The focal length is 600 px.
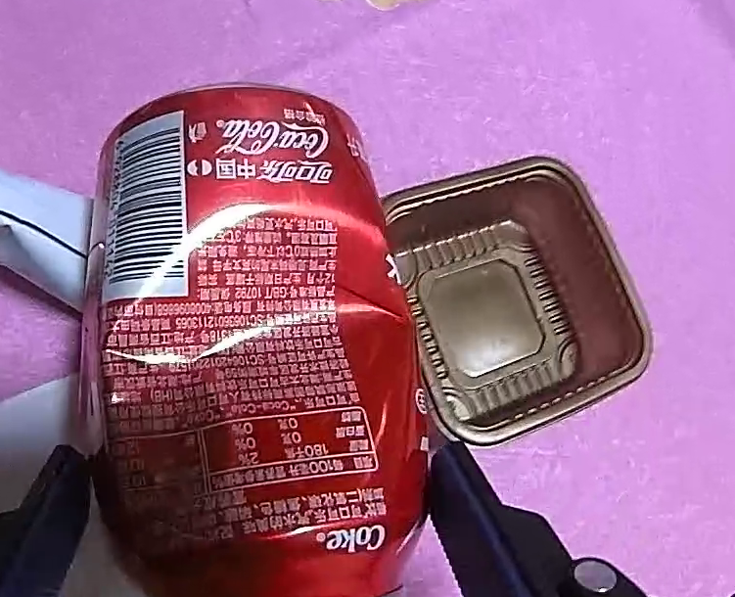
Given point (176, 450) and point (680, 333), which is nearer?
point (176, 450)

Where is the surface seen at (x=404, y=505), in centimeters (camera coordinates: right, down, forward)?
(0.7, 3.6, 10.4)

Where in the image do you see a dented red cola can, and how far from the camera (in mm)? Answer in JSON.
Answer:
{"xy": [248, 339], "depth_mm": 100}

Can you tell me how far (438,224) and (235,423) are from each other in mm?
106

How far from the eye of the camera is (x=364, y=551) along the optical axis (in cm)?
9.7

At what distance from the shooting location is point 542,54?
22.3 centimetres

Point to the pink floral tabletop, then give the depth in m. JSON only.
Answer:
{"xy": [698, 74], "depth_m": 0.236}

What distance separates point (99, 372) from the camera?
3.93 inches

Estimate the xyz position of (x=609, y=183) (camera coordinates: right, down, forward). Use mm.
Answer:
(89, -41, 206)

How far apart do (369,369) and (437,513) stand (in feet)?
0.103

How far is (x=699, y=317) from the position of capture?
195 mm

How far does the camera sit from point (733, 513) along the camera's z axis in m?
0.174

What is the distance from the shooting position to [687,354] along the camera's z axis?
189mm

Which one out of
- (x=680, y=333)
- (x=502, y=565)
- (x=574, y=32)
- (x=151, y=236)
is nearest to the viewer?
(x=502, y=565)

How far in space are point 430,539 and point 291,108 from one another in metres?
0.117

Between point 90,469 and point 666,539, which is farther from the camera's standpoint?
point 666,539

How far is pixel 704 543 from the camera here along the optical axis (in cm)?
16.9

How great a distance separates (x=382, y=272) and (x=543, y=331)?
0.087 meters

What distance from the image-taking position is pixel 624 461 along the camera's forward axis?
174 mm
